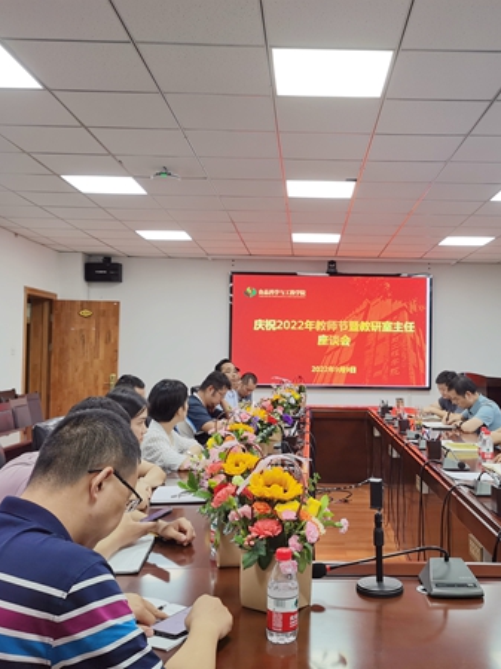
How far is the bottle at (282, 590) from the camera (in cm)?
141.0
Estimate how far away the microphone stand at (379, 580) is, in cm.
170.9
